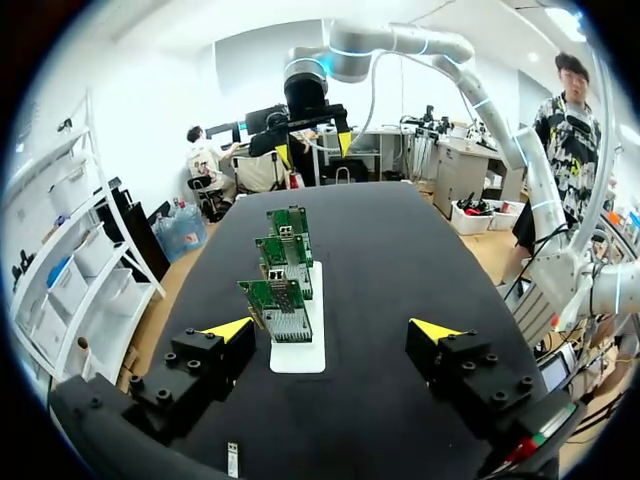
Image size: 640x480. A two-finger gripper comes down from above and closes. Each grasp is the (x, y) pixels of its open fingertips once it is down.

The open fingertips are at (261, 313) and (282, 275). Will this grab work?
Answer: Yes

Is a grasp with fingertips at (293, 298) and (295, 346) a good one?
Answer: No

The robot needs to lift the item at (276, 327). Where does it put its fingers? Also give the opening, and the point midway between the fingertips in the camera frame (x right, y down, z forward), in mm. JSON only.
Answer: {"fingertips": [[238, 292], [306, 293]], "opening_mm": 76, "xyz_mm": [-61, 50, 207]}

